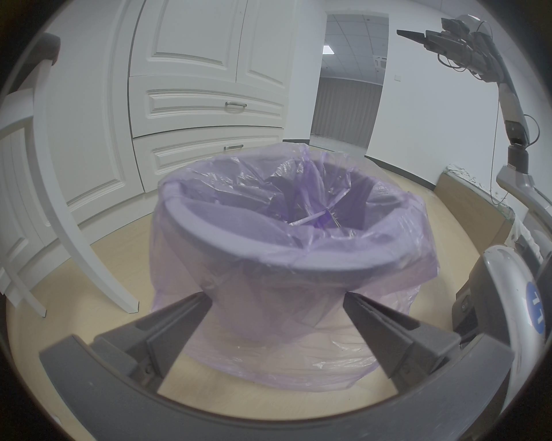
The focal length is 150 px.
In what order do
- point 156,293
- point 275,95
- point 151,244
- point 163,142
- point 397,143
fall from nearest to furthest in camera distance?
1. point 156,293
2. point 151,244
3. point 163,142
4. point 275,95
5. point 397,143

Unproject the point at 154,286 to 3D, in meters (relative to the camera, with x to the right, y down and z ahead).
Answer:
(-0.255, 0.139, 0.243)

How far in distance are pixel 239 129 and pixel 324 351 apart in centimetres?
78.2

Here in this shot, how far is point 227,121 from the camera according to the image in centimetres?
52.3

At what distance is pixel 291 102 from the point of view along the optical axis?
1537 millimetres

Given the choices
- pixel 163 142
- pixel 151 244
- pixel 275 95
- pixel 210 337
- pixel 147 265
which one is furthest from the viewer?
pixel 275 95

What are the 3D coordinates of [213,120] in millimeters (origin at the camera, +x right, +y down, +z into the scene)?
(-237, -382, 472)

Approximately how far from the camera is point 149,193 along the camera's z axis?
1.352ft

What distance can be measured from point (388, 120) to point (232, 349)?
249.3cm

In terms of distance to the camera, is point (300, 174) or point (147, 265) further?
point (147, 265)

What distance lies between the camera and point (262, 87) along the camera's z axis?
559 millimetres

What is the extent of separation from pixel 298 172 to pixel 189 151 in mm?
470

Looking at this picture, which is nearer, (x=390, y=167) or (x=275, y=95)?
(x=275, y=95)

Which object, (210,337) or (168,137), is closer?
(210,337)

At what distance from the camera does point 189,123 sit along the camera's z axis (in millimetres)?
410

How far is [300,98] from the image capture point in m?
1.621

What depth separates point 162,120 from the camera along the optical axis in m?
0.334

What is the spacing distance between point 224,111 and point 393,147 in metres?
2.159

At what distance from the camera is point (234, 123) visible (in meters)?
0.552

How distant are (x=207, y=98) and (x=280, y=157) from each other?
47.2 cm

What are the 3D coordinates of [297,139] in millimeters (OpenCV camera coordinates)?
(331, -1223, 2034)

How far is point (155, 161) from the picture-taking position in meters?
0.381

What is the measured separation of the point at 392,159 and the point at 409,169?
0.967 feet
